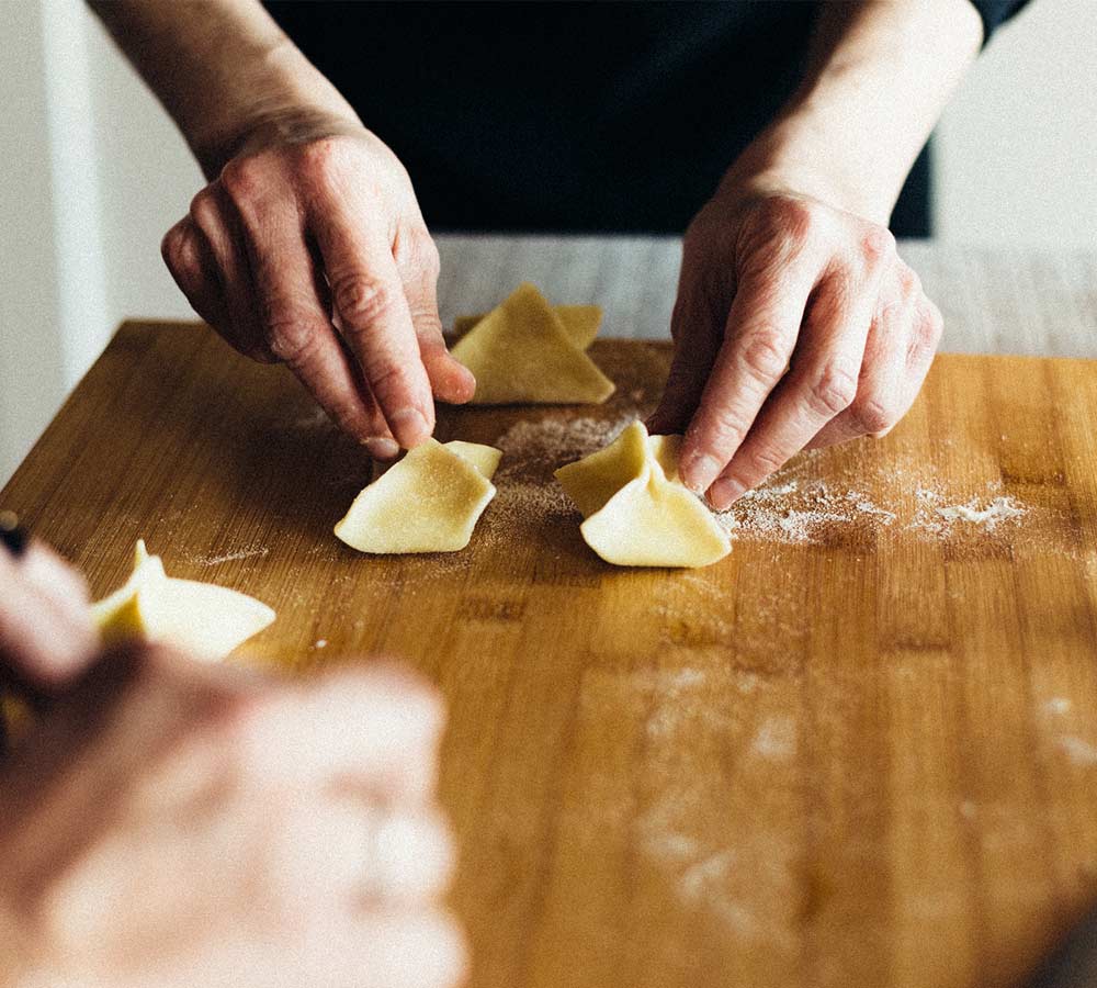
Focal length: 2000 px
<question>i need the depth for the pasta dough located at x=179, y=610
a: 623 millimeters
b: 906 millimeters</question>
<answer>a</answer>
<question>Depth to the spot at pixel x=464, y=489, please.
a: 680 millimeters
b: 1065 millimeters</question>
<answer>a</answer>
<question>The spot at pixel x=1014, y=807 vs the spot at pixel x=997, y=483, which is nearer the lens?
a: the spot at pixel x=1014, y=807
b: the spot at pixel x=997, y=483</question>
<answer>a</answer>
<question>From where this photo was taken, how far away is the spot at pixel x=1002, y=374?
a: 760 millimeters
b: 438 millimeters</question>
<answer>a</answer>
